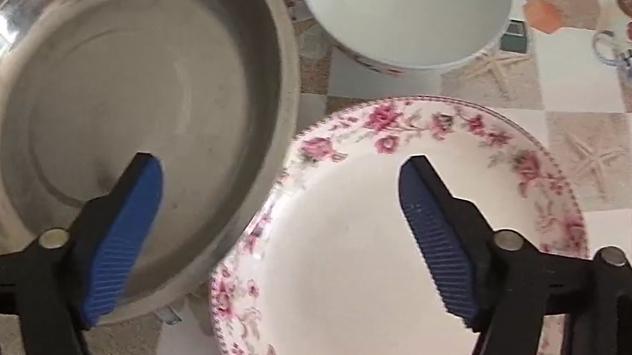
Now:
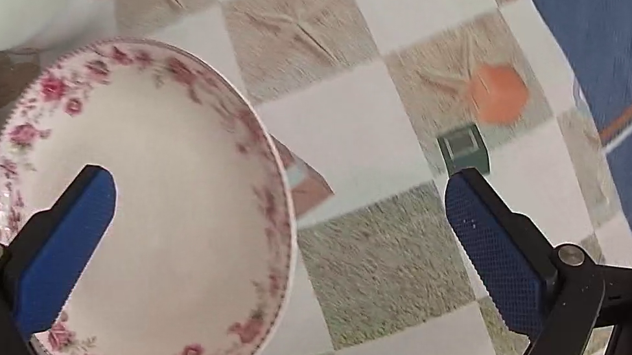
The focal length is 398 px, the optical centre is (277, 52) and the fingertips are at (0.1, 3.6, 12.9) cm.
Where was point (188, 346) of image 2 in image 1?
out of view
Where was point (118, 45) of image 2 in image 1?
[484, 114]
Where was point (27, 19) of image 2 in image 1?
[349, 15]
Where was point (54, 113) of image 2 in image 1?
[361, 141]
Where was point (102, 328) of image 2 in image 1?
out of view
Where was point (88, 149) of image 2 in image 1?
[375, 191]
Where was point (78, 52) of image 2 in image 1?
[437, 99]
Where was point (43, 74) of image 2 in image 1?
[385, 101]
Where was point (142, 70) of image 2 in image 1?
[486, 146]
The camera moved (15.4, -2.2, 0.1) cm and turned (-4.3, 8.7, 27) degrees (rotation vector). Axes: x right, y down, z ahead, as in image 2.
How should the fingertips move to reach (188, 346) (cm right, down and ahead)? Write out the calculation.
Same point in image 1: out of view, so can't triangulate
Depth by eye ≈ 14.6 cm
Right of the camera ≈ -4.1 cm
Down from the camera ≈ 13.9 cm
From the fingertips = (right, down, depth) - fingertips = (-4.1, 13.9, 14.6) - (0.1, 3.6, 12.9) = (-4.2, 10.3, 1.7) cm
Between the fingers? no
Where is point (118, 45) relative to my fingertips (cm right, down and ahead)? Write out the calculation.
Same point in image 1: (484, 114)
Lens distortion: too large to triangulate
Depth by eye ≈ 18.6 cm
Right of the camera ≈ -7.9 cm
Down from the camera ≈ -0.3 cm
From the fingertips = (right, down, depth) - fingertips = (-7.9, -0.3, 18.6) - (0.1, 3.6, 12.9) = (-8.0, -3.9, 5.7) cm
Between the fingers? no
